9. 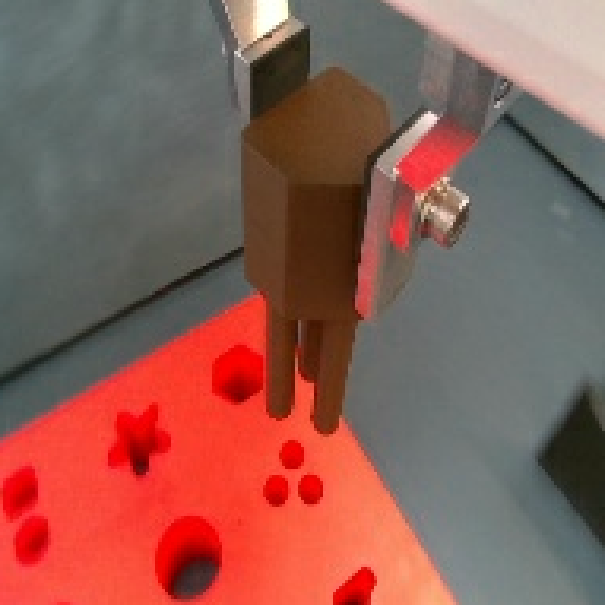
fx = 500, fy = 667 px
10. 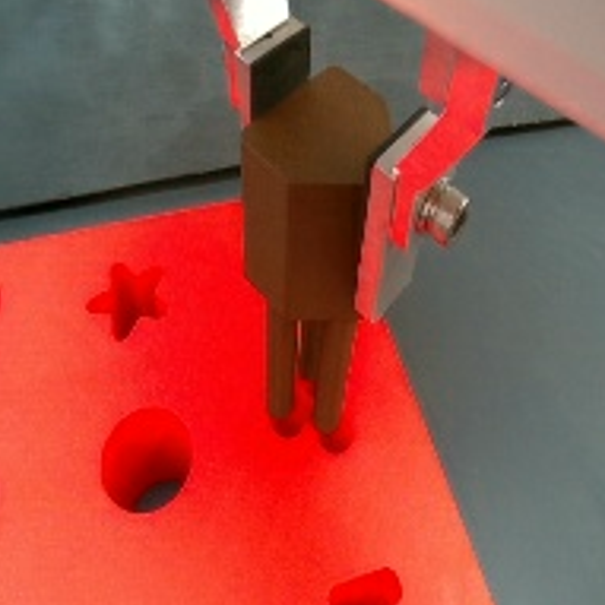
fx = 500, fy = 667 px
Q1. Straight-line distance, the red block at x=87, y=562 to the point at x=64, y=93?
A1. 245 millimetres

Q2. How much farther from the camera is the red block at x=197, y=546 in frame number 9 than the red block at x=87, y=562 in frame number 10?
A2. 126 millimetres

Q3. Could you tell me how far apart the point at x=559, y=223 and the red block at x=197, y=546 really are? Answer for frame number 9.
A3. 416 millimetres

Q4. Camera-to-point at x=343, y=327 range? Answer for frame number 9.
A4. 160 millimetres

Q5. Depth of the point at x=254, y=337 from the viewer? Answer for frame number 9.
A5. 341 millimetres

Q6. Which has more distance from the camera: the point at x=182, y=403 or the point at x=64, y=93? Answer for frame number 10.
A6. The point at x=64, y=93

